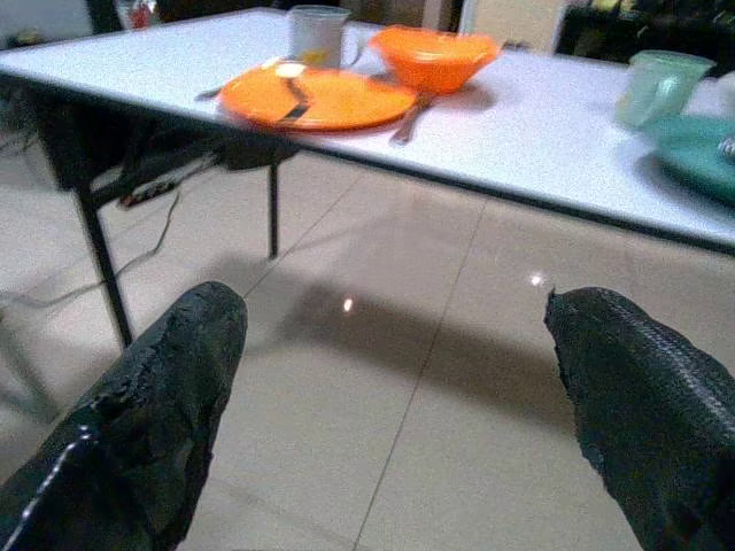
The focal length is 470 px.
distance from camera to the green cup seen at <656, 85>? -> Maybe 53.8 cm.
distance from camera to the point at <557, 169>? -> Maybe 46.7 cm.
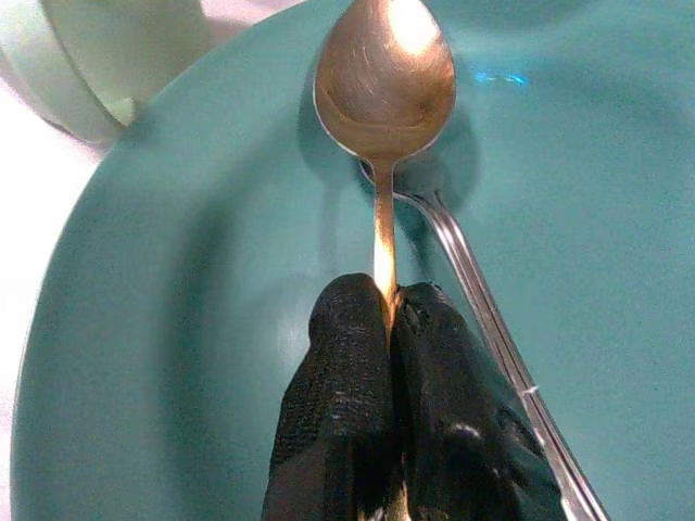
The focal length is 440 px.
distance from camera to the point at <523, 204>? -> Maybe 12.7 cm.
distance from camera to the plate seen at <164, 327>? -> Maybe 10.5 cm.
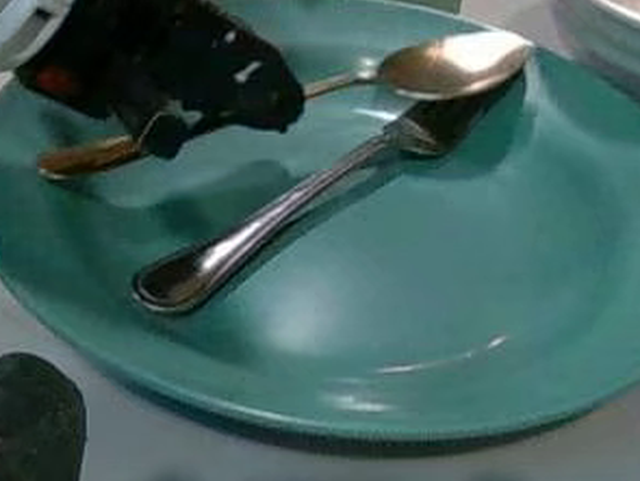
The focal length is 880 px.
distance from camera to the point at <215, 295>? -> Maybe 25.8 cm.
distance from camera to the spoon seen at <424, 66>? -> Maybe 33.7 cm.
